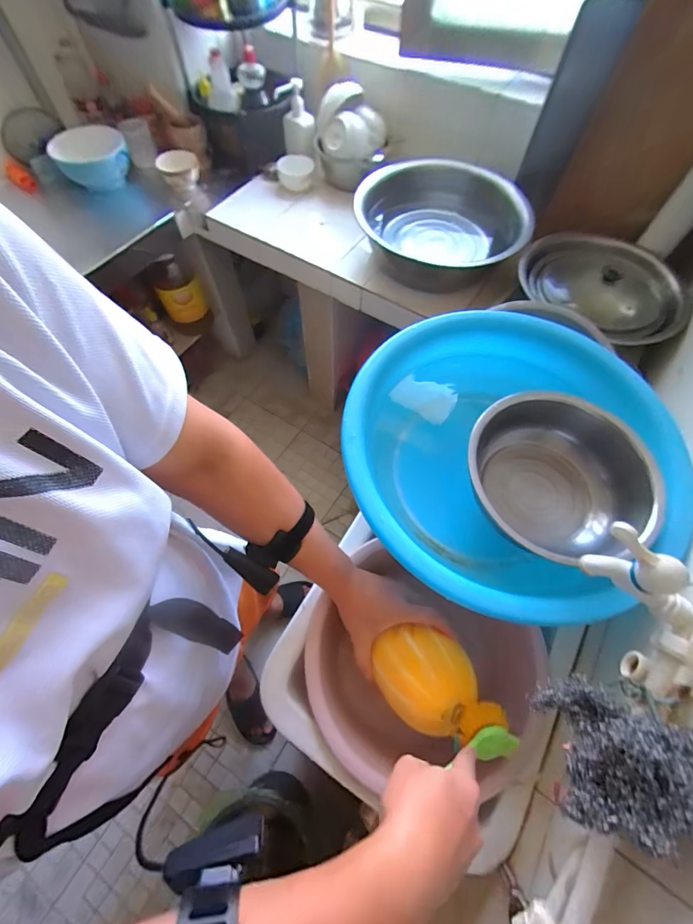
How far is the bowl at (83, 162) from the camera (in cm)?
98.1
